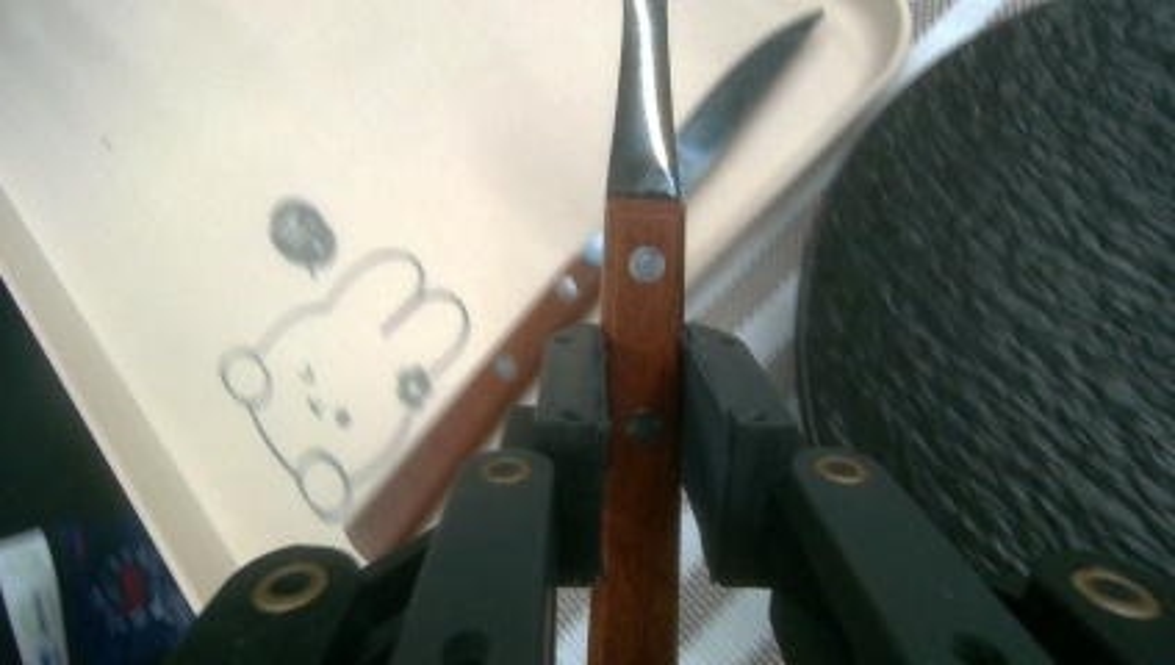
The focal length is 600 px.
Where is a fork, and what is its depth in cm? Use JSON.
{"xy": [638, 317], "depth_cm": 9.2}
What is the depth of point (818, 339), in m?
0.138
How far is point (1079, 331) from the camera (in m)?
0.141
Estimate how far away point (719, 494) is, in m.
0.075
